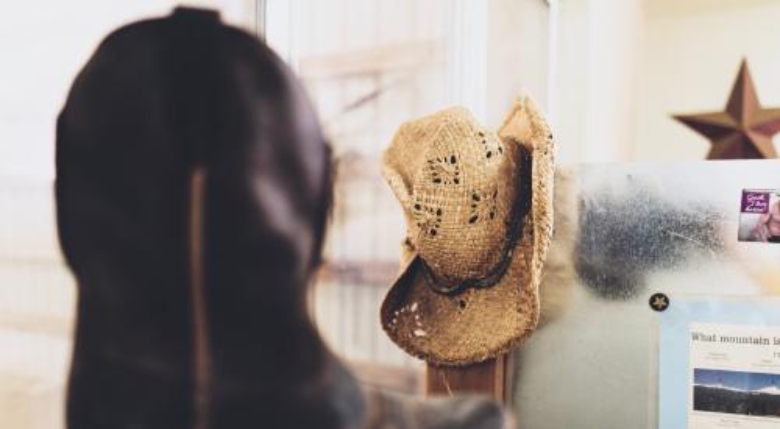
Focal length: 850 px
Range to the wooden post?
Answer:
It's about 106.7 cm away.
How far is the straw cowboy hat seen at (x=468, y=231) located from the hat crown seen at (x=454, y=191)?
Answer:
They're about 5.0 cm apart.
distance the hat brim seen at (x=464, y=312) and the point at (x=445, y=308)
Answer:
The distance is about 2.9 cm.
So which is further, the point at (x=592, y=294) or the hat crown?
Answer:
I think the point at (x=592, y=294).
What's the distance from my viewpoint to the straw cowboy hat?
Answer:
97.6 cm.
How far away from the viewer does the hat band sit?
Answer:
102.2 cm or so.
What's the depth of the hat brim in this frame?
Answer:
It's roughly 105.3 cm from the lens.
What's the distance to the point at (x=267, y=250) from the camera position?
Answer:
Looks like 58.0 cm.
